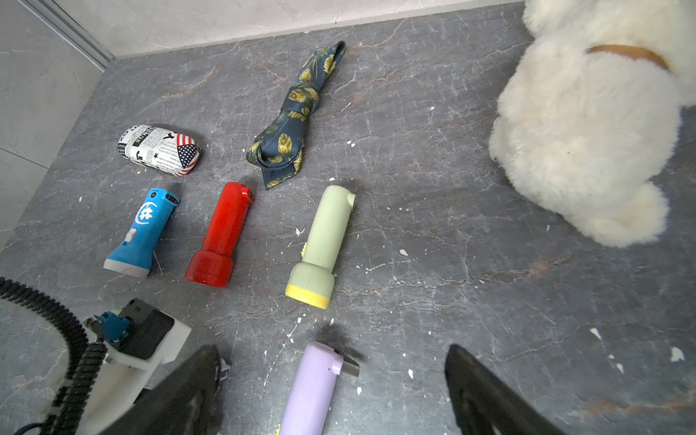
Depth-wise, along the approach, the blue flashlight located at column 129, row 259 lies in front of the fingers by 186 mm.
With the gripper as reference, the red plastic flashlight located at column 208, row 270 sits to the left.
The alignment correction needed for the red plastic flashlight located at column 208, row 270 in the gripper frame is 142 mm left and 82 mm down.
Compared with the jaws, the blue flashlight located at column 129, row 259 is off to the left.
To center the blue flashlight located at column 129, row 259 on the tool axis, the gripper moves 260 mm left and 91 mm down.
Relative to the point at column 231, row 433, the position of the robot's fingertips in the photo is higher.
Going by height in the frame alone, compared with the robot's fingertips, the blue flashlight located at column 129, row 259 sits higher.
